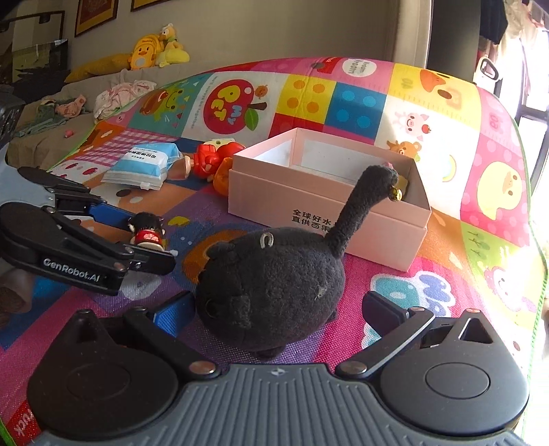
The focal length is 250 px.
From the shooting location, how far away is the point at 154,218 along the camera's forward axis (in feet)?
0.688

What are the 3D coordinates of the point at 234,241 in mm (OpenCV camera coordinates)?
(-23, 6, 137)

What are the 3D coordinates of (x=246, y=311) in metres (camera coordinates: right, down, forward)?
(-0.015, 0.038, 0.118)

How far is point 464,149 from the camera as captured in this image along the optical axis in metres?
0.371

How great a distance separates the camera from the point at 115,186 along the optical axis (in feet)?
1.025

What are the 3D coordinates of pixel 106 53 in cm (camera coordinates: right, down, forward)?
(-134.2, -138.5, 128.6)

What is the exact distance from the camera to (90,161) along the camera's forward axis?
0.393 metres

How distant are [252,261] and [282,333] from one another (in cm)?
4.0

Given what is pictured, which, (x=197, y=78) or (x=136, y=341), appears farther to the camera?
(x=197, y=78)

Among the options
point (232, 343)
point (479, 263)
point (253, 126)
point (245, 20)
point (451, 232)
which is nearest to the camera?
point (232, 343)

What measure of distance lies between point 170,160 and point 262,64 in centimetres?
33.9

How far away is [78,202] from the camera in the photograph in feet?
0.575

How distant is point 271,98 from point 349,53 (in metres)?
0.891

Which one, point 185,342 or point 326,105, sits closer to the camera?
point 185,342

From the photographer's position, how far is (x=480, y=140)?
354 millimetres

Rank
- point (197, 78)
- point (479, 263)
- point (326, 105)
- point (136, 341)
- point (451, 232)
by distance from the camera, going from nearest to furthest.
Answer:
1. point (136, 341)
2. point (479, 263)
3. point (451, 232)
4. point (326, 105)
5. point (197, 78)

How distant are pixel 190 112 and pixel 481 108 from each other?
0.629m

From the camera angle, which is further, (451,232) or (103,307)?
(451,232)

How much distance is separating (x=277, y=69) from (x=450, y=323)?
556mm

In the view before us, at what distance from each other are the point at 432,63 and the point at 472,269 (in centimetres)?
70.2

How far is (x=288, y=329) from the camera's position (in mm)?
124

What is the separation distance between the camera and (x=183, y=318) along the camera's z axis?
11.1 cm

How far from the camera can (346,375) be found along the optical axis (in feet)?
0.174
